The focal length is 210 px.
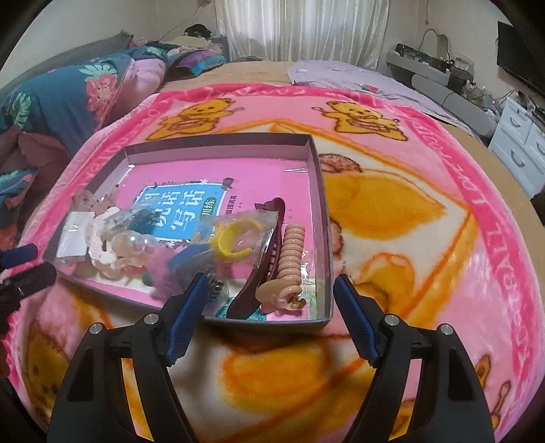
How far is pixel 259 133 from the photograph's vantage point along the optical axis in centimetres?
25.5

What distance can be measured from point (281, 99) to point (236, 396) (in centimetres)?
55.2

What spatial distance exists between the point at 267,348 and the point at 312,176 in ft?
0.583

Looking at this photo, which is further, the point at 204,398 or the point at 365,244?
the point at 365,244

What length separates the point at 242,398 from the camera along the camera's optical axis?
0.101 metres

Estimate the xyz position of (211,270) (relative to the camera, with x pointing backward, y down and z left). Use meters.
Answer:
(-0.136, 0.031, 0.040)

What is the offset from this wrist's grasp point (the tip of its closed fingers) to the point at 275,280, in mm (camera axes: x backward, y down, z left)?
(-6, 1, -2)

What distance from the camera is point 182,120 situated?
1.322 ft

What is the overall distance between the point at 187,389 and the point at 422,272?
220 millimetres

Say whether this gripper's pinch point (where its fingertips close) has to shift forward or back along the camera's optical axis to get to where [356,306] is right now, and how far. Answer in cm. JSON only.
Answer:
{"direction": "back", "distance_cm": 4.6}

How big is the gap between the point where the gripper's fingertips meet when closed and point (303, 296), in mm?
36

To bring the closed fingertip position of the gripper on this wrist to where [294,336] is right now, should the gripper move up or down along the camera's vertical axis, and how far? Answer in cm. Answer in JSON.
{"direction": "down", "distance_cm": 4.4}

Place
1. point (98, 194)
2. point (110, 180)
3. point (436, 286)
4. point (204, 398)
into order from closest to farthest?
point (204, 398), point (436, 286), point (98, 194), point (110, 180)

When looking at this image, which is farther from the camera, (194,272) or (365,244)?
(365,244)

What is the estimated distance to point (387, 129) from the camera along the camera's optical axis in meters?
0.359

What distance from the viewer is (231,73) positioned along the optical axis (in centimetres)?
85.1

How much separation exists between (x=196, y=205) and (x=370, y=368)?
0.221 metres

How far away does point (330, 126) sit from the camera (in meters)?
0.352

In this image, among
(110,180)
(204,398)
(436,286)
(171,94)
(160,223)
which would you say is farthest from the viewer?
(171,94)

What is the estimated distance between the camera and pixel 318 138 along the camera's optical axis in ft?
1.042

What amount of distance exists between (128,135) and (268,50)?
233.5 cm

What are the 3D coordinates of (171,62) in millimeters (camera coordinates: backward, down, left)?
(-839, -931, 575)

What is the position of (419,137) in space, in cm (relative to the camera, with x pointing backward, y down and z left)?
(-34.9, -19.3, -33.3)

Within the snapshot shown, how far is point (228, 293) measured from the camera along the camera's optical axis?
152 mm

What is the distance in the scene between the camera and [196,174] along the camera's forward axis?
0.844 feet

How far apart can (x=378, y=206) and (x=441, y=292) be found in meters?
0.119
